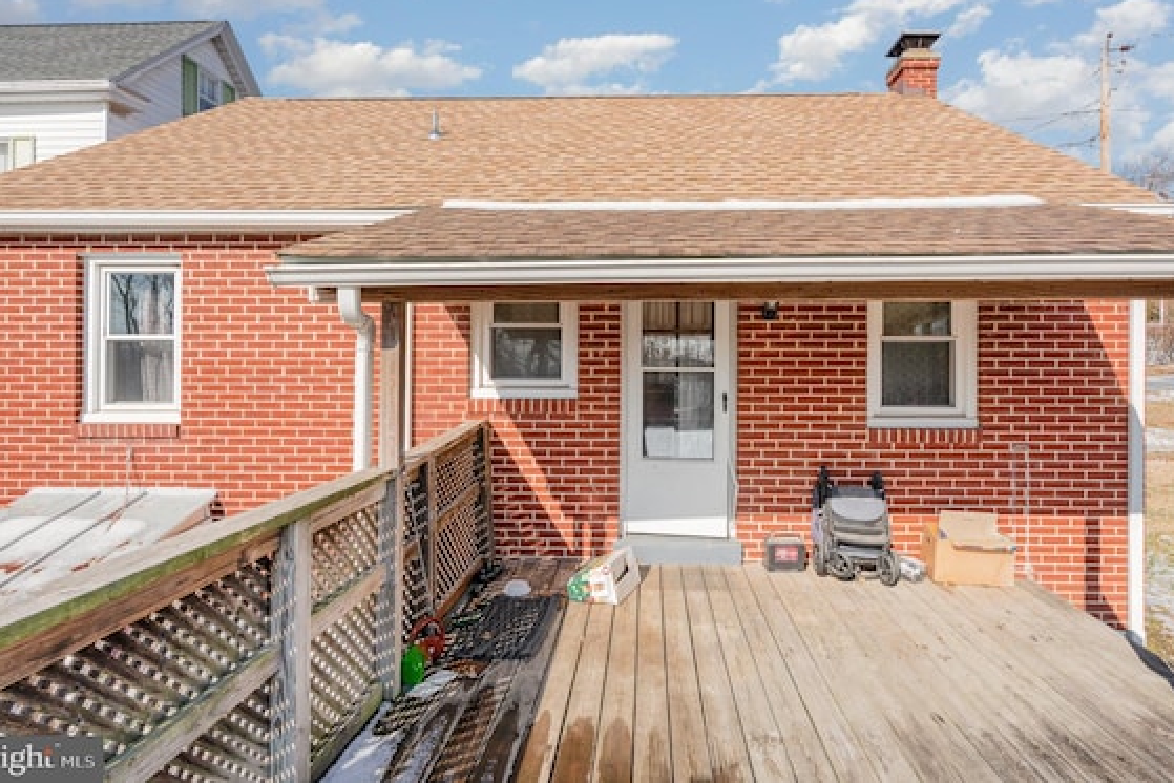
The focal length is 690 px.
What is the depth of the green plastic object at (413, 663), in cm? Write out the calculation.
Opposite edges: (412, 642), (412, 687)
Actual span ≈ 24.8 cm
Apparent span = 687 - 642 = 45 px
Distance = focal length * actual span / apparent span = 690 * 24.8 / 45 = 380.3 cm
